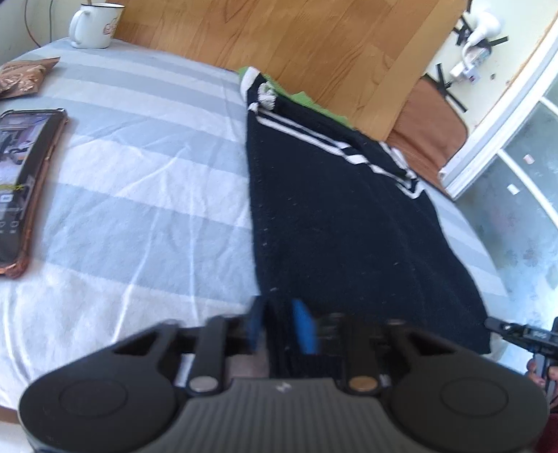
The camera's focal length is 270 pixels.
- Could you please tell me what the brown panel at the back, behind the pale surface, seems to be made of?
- Wood, by the look of it.
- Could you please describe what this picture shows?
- A dark navy garment lies spread out on a pale striped cloth, with a black gripper in the foreground, a white mug and a dark rectangular device off to the left, and a white robot arm on the right.
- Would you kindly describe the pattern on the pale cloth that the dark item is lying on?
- Pale blue and whitish stripes.
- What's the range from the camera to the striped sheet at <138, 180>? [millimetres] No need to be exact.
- 184 millimetres
